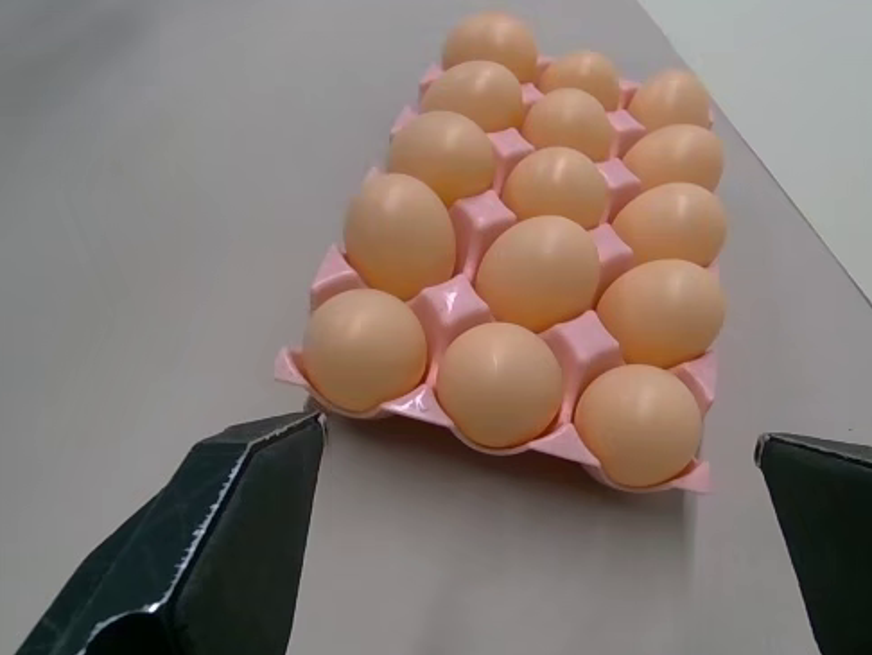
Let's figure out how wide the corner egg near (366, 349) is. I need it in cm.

3.6 cm.

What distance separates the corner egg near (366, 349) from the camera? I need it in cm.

20.7 cm.

